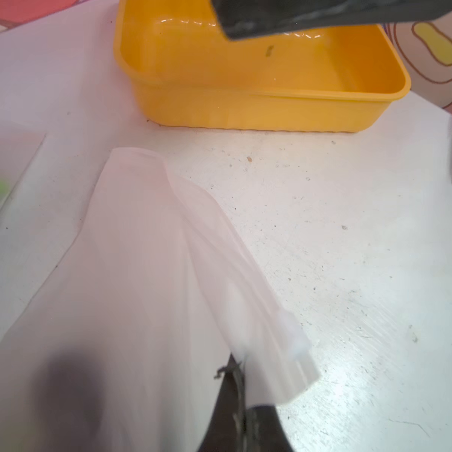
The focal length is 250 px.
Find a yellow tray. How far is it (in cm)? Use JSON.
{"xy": [321, 79], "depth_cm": 40.4}
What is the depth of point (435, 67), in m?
0.452
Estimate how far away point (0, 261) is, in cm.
21.9
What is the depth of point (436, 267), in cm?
28.6
